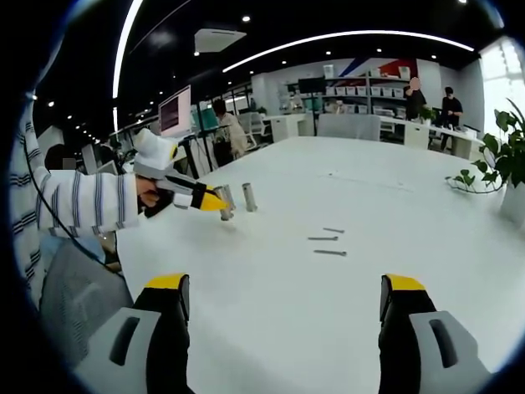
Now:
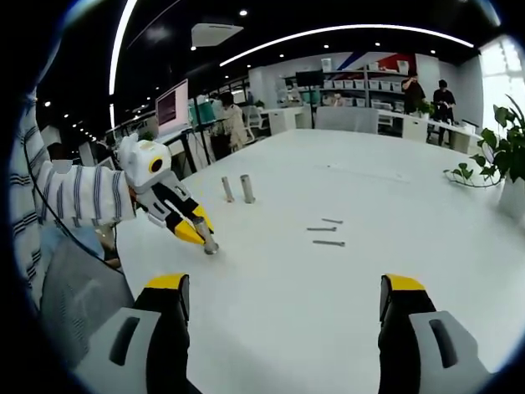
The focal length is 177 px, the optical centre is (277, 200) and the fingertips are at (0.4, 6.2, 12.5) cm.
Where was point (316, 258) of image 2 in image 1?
[317, 266]
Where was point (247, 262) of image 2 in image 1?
[248, 269]
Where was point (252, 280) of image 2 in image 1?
[252, 287]
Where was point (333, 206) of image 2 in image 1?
[334, 214]
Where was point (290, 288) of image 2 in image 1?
[290, 296]
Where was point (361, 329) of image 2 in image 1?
[361, 335]
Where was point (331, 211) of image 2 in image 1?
[332, 219]
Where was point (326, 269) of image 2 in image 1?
[327, 278]
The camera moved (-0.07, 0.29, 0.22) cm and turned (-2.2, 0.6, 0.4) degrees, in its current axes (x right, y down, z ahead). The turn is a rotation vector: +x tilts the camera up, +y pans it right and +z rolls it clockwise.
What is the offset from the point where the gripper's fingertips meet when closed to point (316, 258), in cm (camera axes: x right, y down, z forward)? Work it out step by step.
In image 1: (317, 266)
Lens distortion: small
Without the rotation = (317, 266) rotated by (2.2, -0.6, -0.4) degrees = (315, 258)
Parallax in x = 315 - 316 = -1 px, too small to triangulate
Depth ≈ 24.7 cm
Right of the camera ≈ 5.8 cm
Down from the camera ≈ 8.6 cm
From the fingertips = (right, down, depth) - fingertips = (5.8, 8.6, 24.7) - (0.4, 6.2, 12.5) = (5.4, 2.4, 12.2) cm
Would closing now pinch that exact spot? no
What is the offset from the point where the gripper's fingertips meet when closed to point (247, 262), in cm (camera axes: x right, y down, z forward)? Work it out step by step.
In image 1: (248, 269)
Lens distortion: small
Without the rotation = (248, 269) rotated by (2.2, -0.6, -0.4) degrees = (247, 262)
Parallax in x = 247 - 247 = 0 px, too small to triangulate
Depth ≈ 25.8 cm
Right of the camera ≈ -4.5 cm
Down from the camera ≈ 9.5 cm
From the fingertips = (right, down, depth) - fingertips = (-4.5, 9.5, 25.8) - (0.4, 6.2, 12.5) = (-4.9, 3.3, 13.3) cm
Would closing now pinch that exact spot? no
